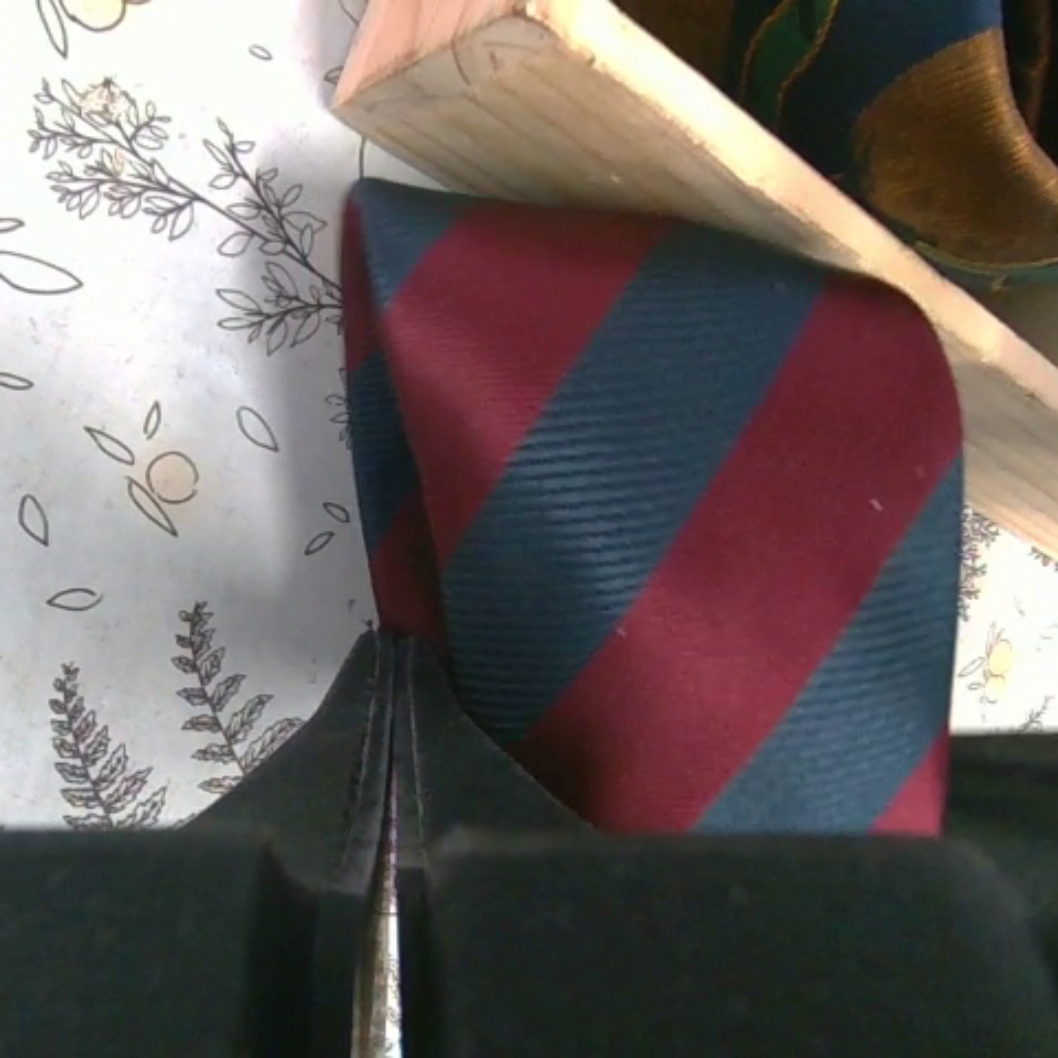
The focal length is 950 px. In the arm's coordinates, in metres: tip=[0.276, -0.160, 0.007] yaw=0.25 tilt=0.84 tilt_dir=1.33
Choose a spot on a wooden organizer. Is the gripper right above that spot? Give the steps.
Wooden organizer: at (527, 98)
Where the gripper would land: (398, 658)
Error right in the image ≈ 0.001 m
Error up in the image ≈ 0.076 m
Image right, in the arm's axes = (cos(yaw), sin(yaw)) = (cos(0.25), sin(0.25)) = (0.969, 0.247)
Image up, in the arm's axes = (-sin(yaw), cos(yaw)) = (-0.247, 0.969)
Move = error right × image right + error up × image up = 0.001 × (0.969, 0.247) + 0.076 × (-0.247, 0.969) = (-0.018, 0.074) m
New position = tip + move = (0.276, -0.160) + (-0.018, 0.074) = (0.258, -0.086) m
Distance to move = √((-0.018)² + 0.074²) = 0.076 m
Lined up (within 0.02 m)? 0.076 ≥ 0.02, so no
